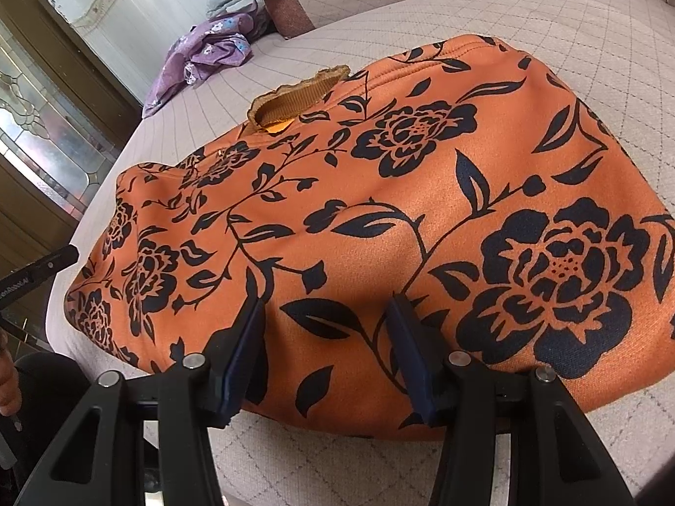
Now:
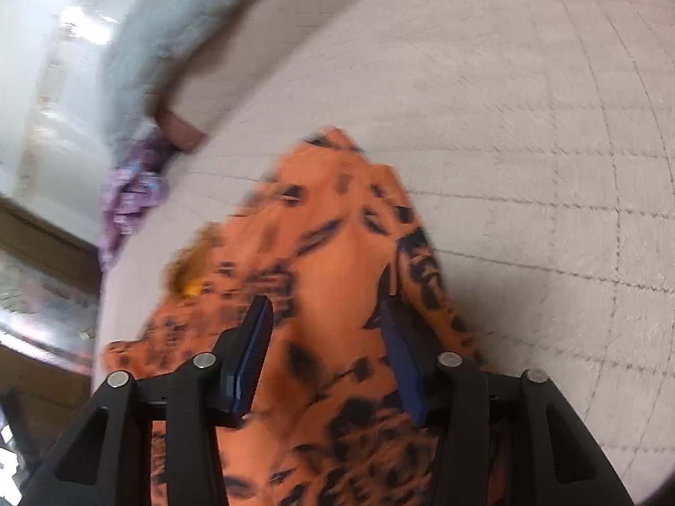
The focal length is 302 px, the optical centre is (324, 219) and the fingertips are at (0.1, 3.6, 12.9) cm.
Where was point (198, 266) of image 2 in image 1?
[296, 105]
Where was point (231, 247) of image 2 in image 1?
[370, 82]
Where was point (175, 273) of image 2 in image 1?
[264, 104]
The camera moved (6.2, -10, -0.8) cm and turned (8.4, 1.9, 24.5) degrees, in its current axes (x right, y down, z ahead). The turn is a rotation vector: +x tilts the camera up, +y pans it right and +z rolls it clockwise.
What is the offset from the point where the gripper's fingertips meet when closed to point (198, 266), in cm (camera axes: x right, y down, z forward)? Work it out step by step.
Same point in image 1: (296, 105)
Lens distortion: too large to triangulate
Estimated depth ≈ 30.3 cm
Right of the camera ≈ -13.5 cm
Down from the camera ≈ 5.0 cm
From the fingertips = (right, down, depth) - fingertips = (-13.5, 5.0, 30.3) - (0.1, 3.6, 12.9) = (-13.6, 1.4, 17.4) cm
Between the fingers? no
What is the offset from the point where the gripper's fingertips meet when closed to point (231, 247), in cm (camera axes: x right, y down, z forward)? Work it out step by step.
Same point in image 1: (370, 82)
Lens distortion: too large to triangulate
Estimated depth ≈ 24.0 cm
Right of the camera ≈ -7.6 cm
Down from the camera ≈ 2.3 cm
From the fingertips = (right, down, depth) - fingertips = (-7.6, 2.3, 24.0) - (0.1, 3.6, 12.9) = (-7.7, -1.3, 11.1) cm
Between the fingers? no
